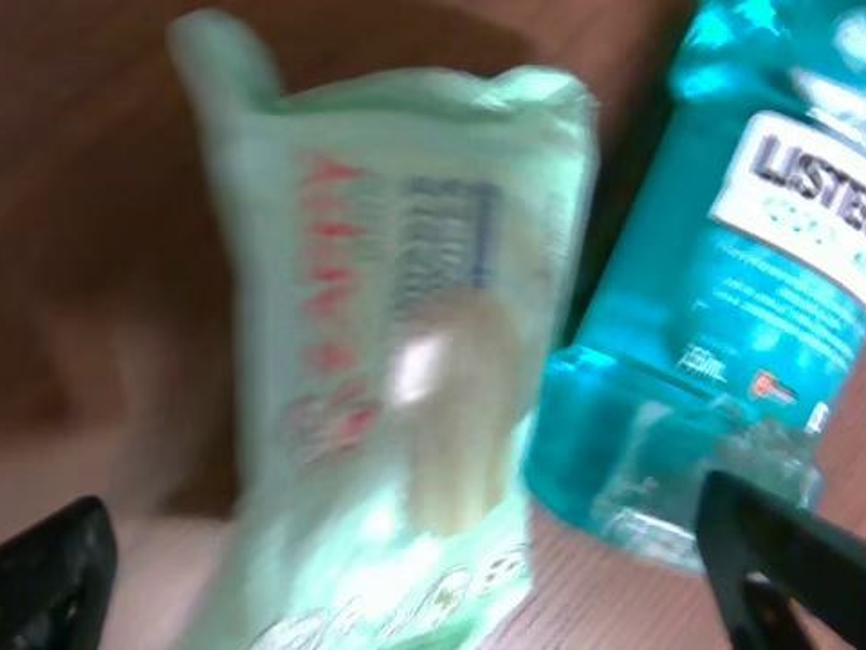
Operator: In this picture, the blue bottle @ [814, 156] is left of the gripper or right?
Robot: right
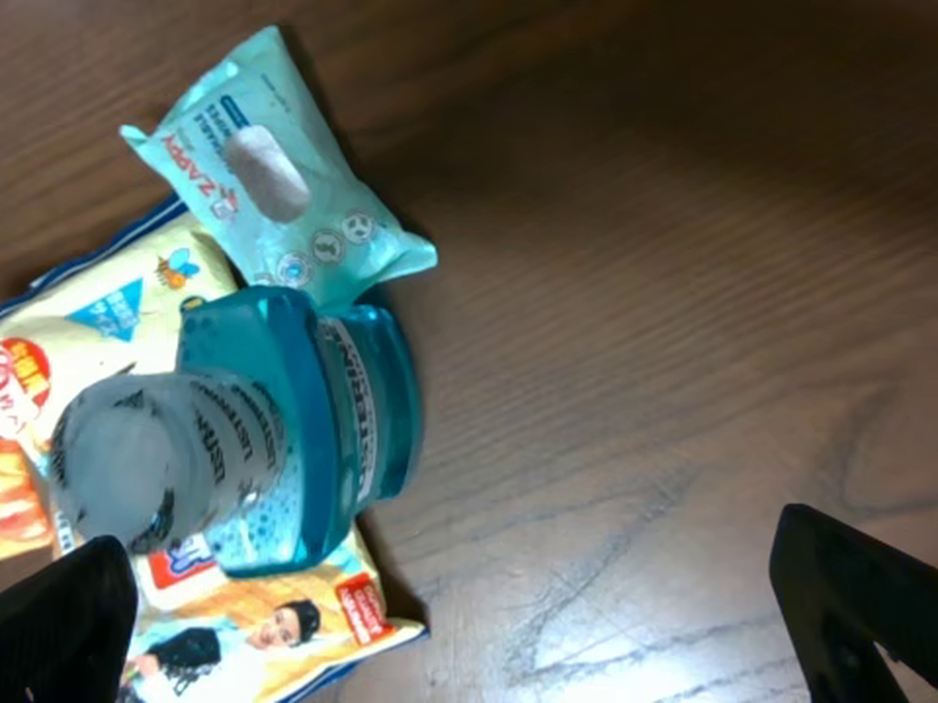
Operator: In this picture, the mint-green packet is left of the gripper or right?
Robot: left
